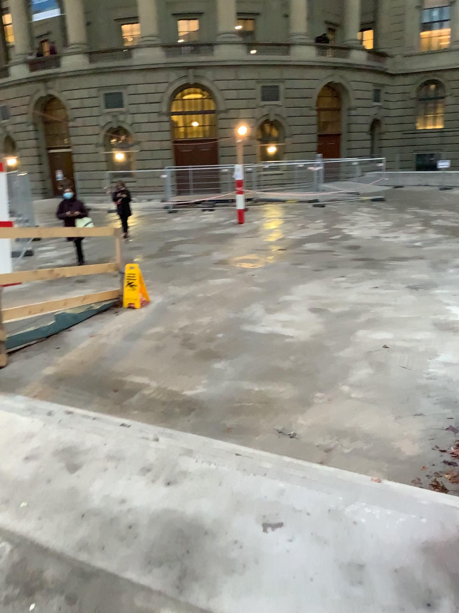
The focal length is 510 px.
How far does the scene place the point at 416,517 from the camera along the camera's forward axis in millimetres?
1895

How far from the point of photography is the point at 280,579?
1641mm

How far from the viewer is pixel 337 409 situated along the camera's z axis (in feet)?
14.3

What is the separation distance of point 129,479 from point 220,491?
1.39ft

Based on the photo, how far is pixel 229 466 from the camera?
2311 millimetres

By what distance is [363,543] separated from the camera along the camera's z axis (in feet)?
5.81

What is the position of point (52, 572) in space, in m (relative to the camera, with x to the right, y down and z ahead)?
(-0.60, 0.92, 1.72)

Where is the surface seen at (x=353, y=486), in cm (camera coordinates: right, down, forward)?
(56, 83, 225)

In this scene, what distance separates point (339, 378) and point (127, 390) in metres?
2.06

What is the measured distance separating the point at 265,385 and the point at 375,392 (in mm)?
1011

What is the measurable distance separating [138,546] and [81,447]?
78 centimetres

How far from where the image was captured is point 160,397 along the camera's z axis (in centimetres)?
472

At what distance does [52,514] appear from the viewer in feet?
6.55

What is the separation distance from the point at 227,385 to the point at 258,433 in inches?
35.3

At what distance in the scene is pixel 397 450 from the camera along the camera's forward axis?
373 cm

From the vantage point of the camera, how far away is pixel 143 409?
4496 millimetres

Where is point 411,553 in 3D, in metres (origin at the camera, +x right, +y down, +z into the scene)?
(0.62, 0.86, 1.72)
